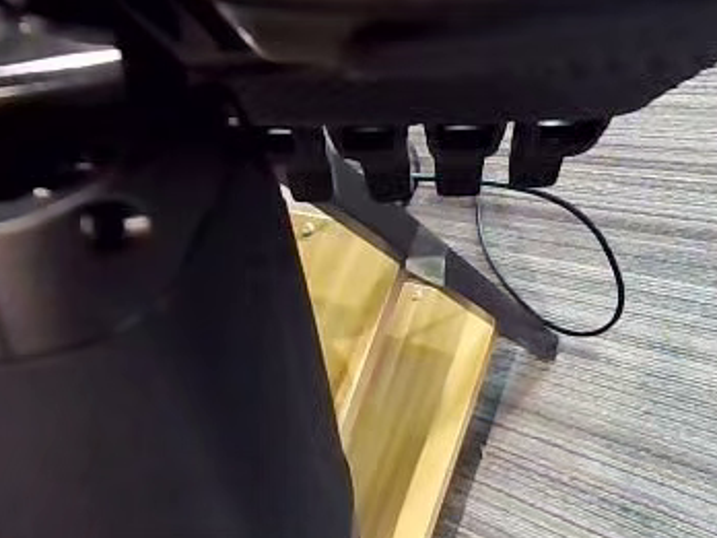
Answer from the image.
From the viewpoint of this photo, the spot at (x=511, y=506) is 58 centimeters away.
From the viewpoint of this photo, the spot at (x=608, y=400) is 56 centimeters away.
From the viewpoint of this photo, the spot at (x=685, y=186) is 58 centimeters away.
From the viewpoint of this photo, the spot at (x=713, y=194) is 57 centimeters away.
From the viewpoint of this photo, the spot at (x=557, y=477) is 56 centimeters away.
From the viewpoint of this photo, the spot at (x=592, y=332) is 56 centimeters away.
